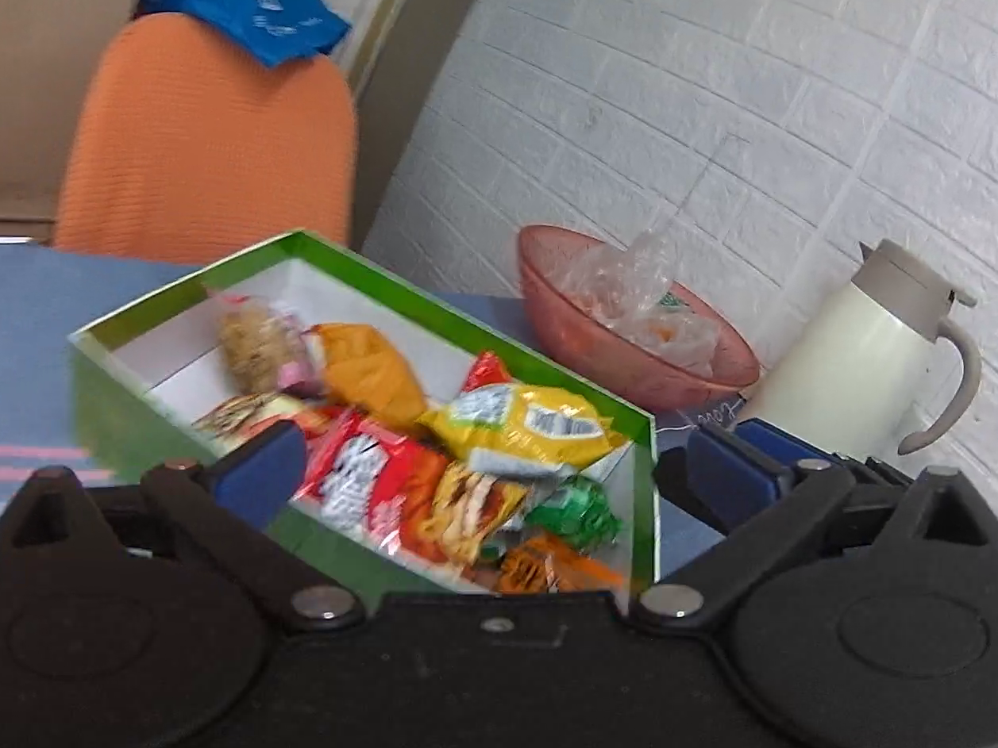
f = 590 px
Q: What's the camera depth reading for the pink bowl at (572, 339)? I need it in cm.
A: around 45.5 cm
Q: How long is the yellow packet at (520, 420) at its longest point? I need it in cm.
A: around 10.0 cm
Q: The yellow packet at (520, 420) is how far from the camera? I need it in cm.
A: around 29.7 cm
Q: Camera-wise, the green box at (149, 370) or the white jug at (841, 392), which is closer?
A: the green box
